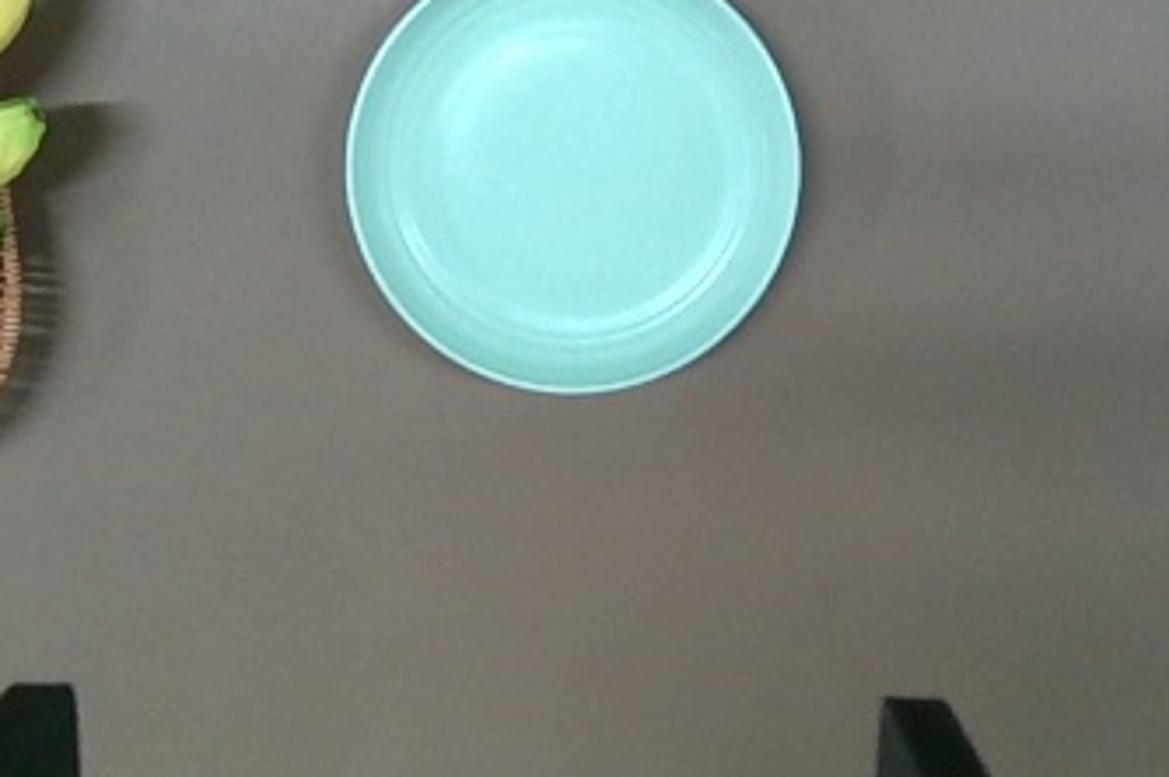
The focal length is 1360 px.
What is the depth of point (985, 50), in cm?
60.7
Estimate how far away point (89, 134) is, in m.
0.622
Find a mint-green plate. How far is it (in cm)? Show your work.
Pixel: (575, 124)
Endpoints: (348, 168), (799, 168)
Apparent size = 799 - 348 = 451 px
Actual size: about 19.9 cm
Depth = focal length * actual size / apparent size = 1360 * 19.9 / 451 = 60.0 cm
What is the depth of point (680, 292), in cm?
62.3
